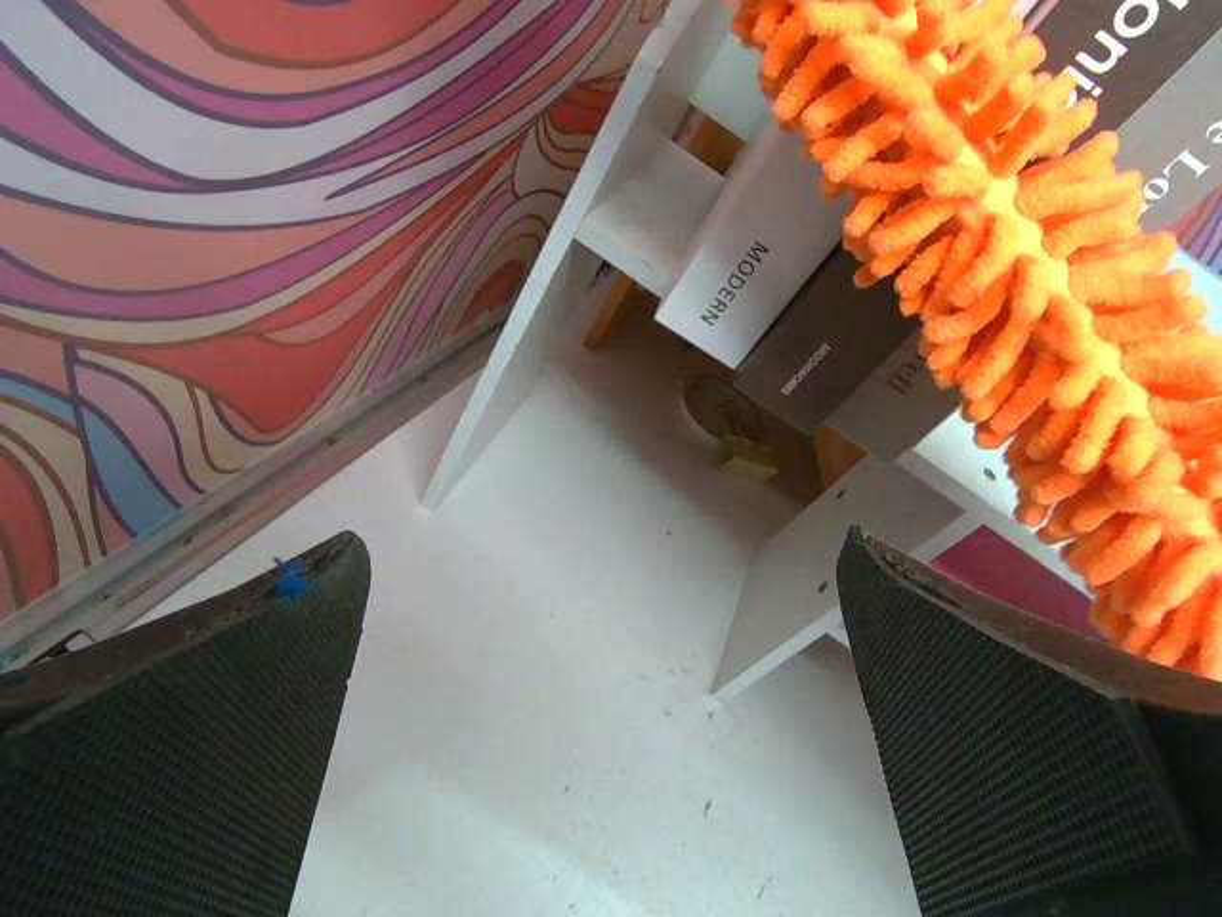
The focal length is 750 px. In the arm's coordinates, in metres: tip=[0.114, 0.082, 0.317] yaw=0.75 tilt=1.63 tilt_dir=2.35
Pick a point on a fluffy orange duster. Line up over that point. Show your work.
Fluffy orange duster: pixel (1079, 354)
Going straight down, the gripper lands at: (315, 900)
Offset right in the image: about 0.110 m
Offset up in the image: about 0.060 m
Image right, in the arm's axes = (cos(yaw), sin(yaw)) = (cos(0.75), sin(0.75)) = (0.732, 0.682)
Image up, in the arm's axes = (-sin(yaw), cos(yaw)) = (-0.682, 0.732)
Move = offset right * image right + offset up * image up = 0.110 * (0.732, 0.682) + 0.060 * (-0.682, 0.732) = (0.040, 0.119) m
Target = tip + move = (0.114, 0.082) + (0.040, 0.119) = (0.154, 0.201) m
Distance to move = sqrt(0.040^2 + 0.119^2) = 0.126 m
Lined up to begin with (within 0.02 m)? 0.126 >= 0.02, so no
